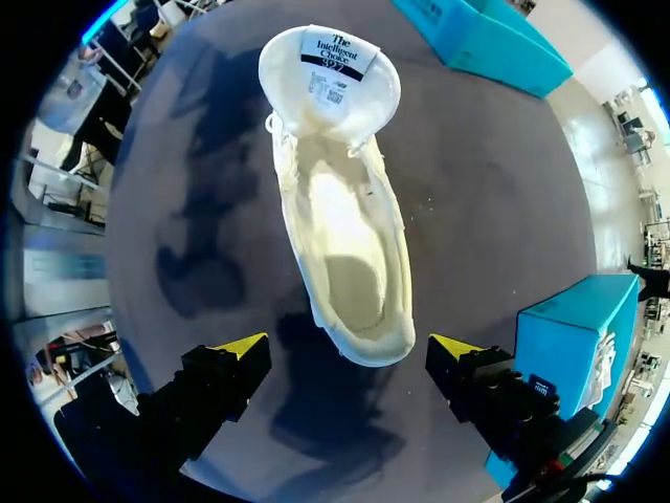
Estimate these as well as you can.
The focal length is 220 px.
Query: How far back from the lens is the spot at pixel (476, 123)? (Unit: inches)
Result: 9.5 inches.
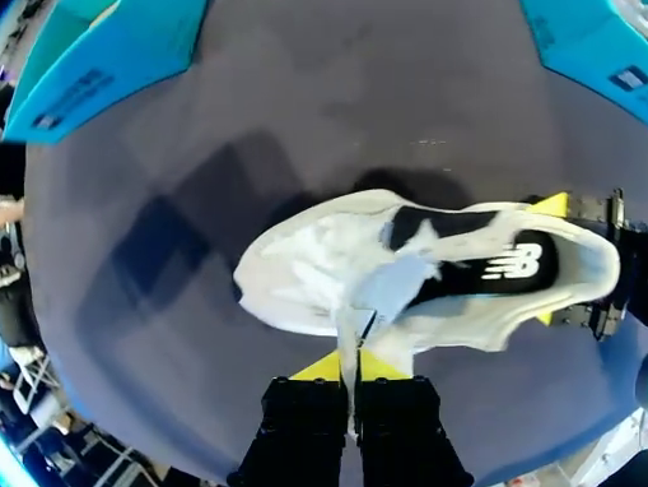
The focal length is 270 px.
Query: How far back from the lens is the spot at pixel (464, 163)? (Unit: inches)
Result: 8.4 inches.
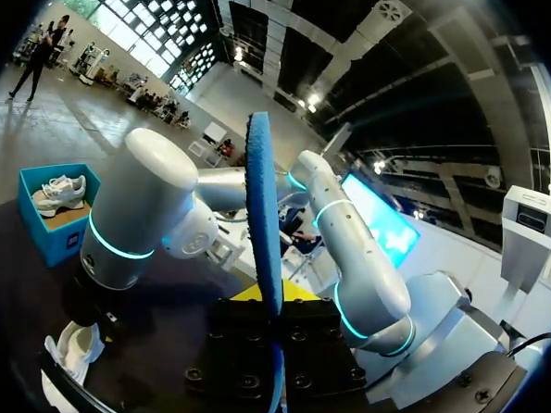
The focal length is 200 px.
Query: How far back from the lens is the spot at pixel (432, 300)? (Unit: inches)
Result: 13.0 inches.
